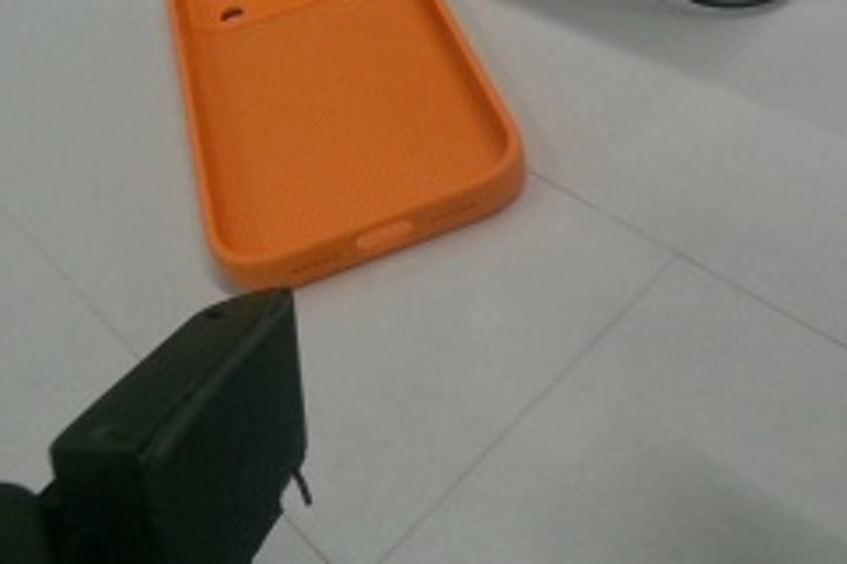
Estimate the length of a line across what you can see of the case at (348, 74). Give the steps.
Real size ≈ 7.7 cm
Edges: (191, 127), (464, 36)
Size in pixels = √((464 − 191)² + (127 − 36)²) = 288 px
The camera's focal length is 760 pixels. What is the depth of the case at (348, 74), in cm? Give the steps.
Depth = focal length × real size / size in pixels = 760 × 7.7 / 288 = 20.3 cm
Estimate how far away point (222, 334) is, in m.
0.09
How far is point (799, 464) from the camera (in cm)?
13.4
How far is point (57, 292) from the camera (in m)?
0.18
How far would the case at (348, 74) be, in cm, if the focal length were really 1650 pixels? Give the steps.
Depth = focal length × real size / size in pixels = 1650 × 7.7 / 288 = 44.1 cm
